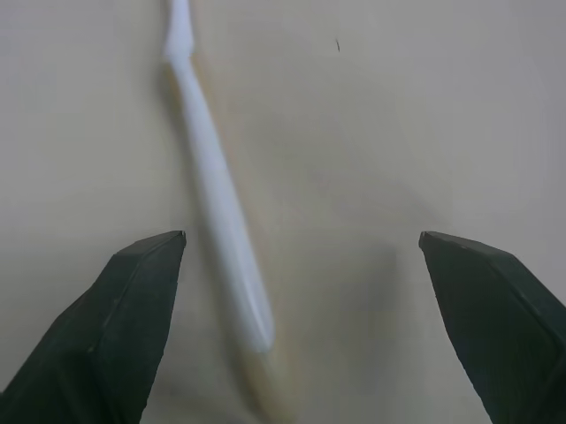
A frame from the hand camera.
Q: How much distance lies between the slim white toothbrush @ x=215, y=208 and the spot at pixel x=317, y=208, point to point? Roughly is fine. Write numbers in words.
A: three centimetres
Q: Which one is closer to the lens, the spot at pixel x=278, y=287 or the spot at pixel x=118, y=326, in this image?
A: the spot at pixel x=118, y=326
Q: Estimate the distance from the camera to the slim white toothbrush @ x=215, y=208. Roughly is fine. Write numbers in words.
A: ten centimetres
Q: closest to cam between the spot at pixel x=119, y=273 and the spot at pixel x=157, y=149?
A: the spot at pixel x=119, y=273
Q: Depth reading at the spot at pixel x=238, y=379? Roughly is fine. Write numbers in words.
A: nine centimetres
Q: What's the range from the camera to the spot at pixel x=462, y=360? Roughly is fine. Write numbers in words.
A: eight centimetres
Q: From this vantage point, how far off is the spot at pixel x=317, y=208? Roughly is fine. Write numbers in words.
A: ten centimetres
